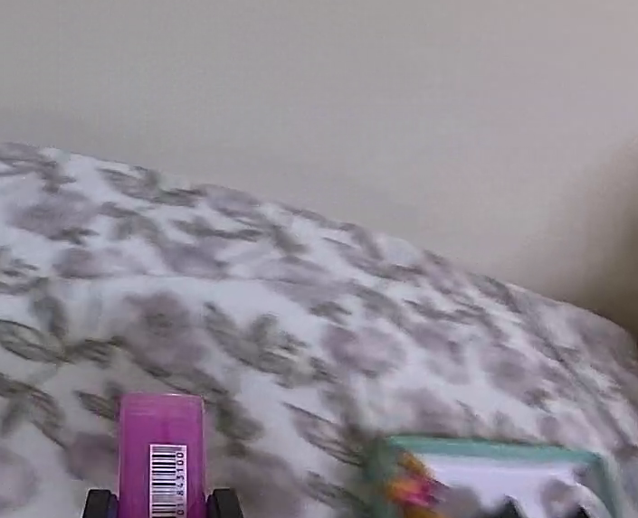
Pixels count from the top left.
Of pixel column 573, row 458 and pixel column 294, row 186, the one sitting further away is pixel column 294, row 186.
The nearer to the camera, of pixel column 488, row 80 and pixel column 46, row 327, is pixel column 46, row 327.
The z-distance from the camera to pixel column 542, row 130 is 515 millimeters.
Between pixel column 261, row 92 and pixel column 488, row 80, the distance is 208 millimeters.
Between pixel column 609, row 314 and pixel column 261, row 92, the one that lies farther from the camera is pixel column 609, row 314.
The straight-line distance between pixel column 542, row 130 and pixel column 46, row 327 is 478 millimeters.
